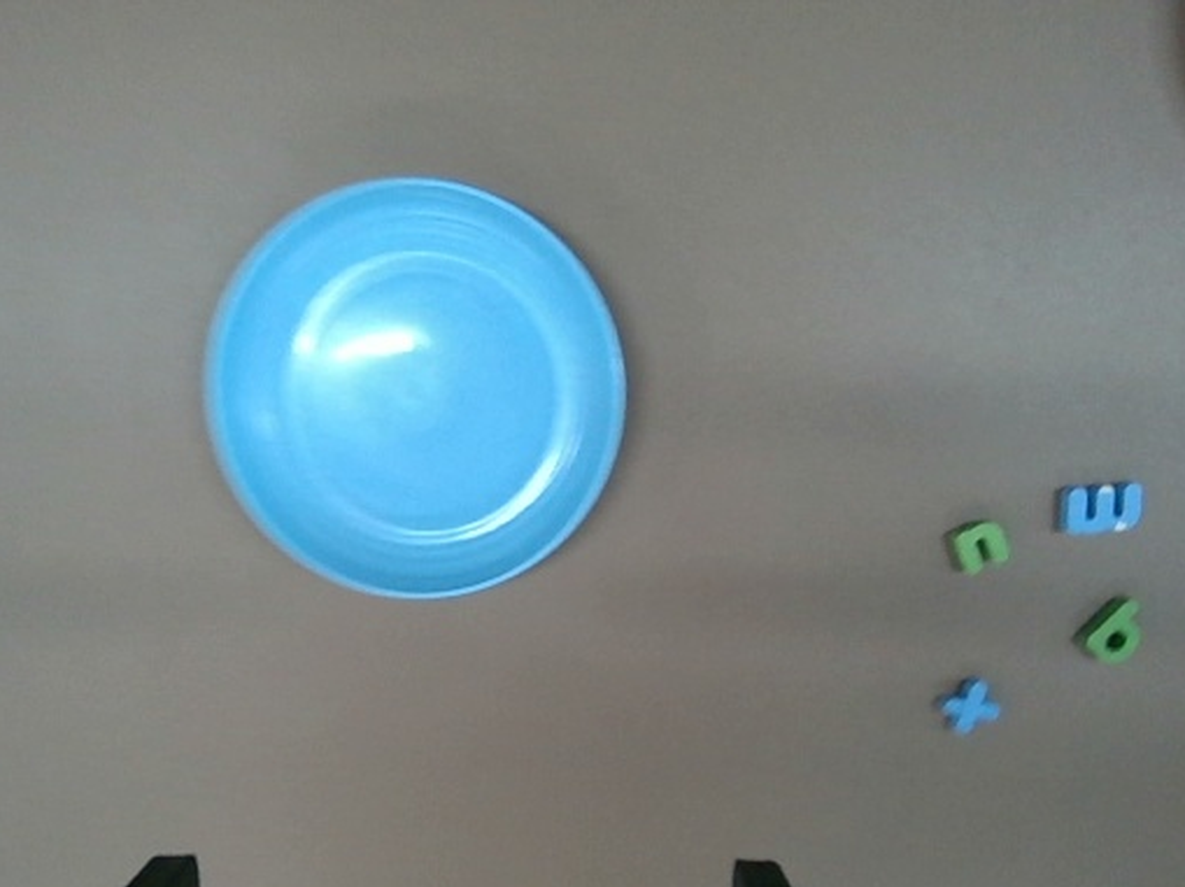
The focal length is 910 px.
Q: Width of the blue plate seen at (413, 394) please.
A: 7.9 inches
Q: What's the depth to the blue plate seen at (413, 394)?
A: 17.8 inches
